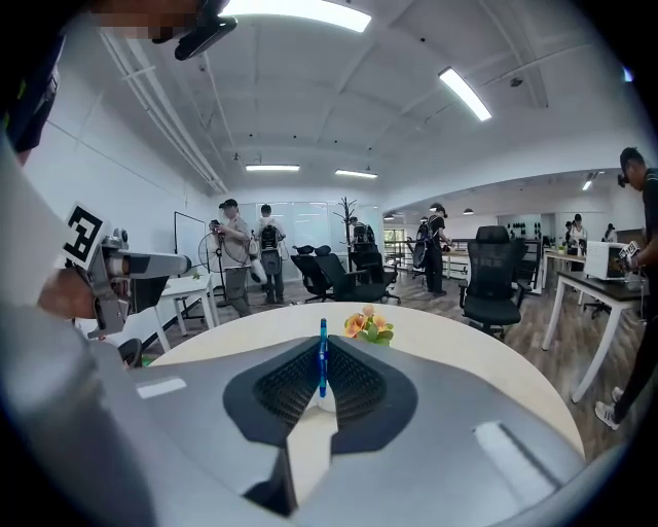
[INFO] which farther pixel (275, 134) or pixel (255, 171): pixel (255, 171)
[INFO] camera depth of pixel (188, 291) (m): 1.02
[INFO] pixel (320, 165) camera distance (m): 4.44
[INFO] pixel (309, 133) camera distance (m): 3.05
[INFO] pixel (342, 186) camera depth (m): 4.86
